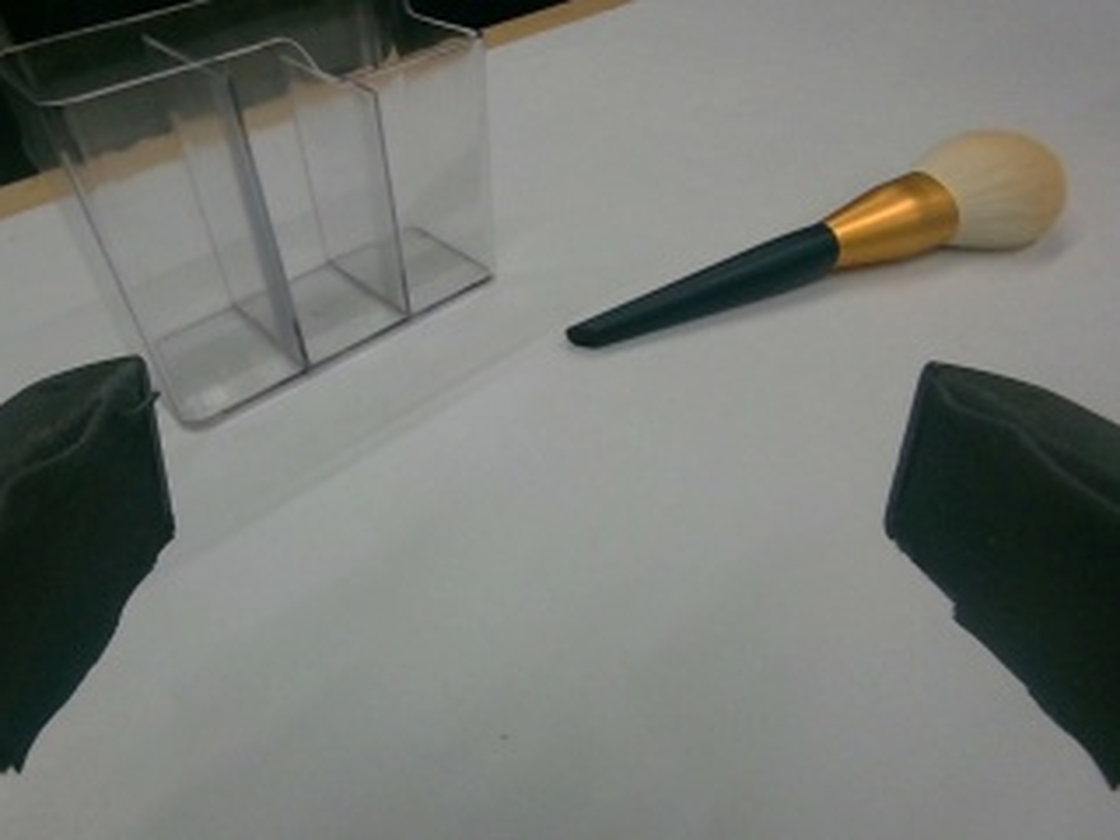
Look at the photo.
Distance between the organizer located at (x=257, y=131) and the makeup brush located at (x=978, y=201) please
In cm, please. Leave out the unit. 24.2
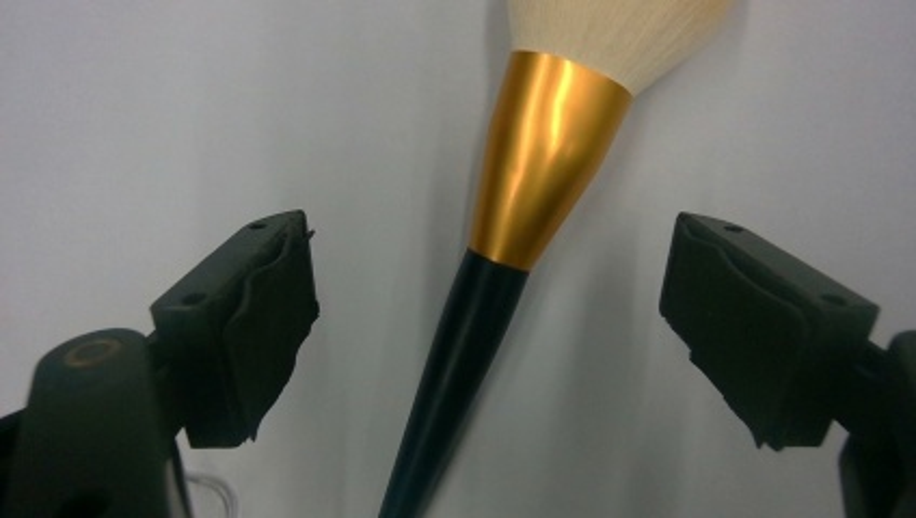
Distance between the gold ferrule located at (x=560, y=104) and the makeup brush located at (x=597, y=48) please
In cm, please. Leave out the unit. 1.3
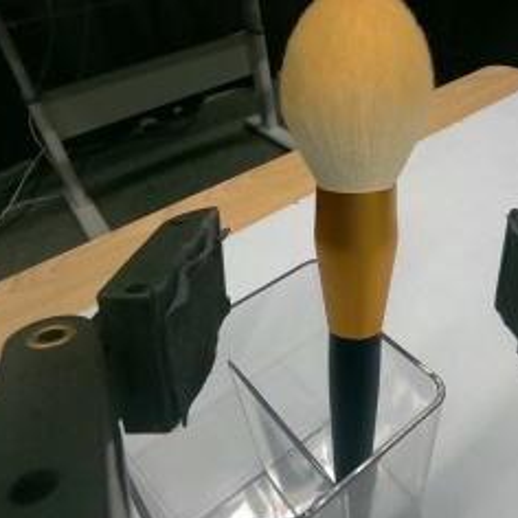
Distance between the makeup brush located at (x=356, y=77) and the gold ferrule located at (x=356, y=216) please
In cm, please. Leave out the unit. 3.5
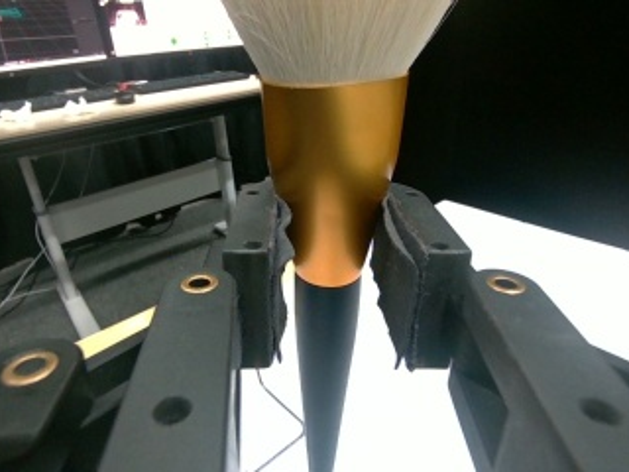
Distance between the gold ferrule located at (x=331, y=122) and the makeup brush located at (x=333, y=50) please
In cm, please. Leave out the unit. 1.4
